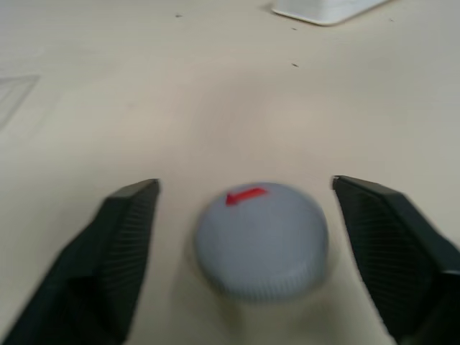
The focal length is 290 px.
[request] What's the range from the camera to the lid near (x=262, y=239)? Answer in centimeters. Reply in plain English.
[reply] The distance from the camera to the lid near (x=262, y=239) is 9.2 cm.
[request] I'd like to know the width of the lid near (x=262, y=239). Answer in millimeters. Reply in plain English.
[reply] The physical width of the lid near (x=262, y=239) comes out to 45 mm.
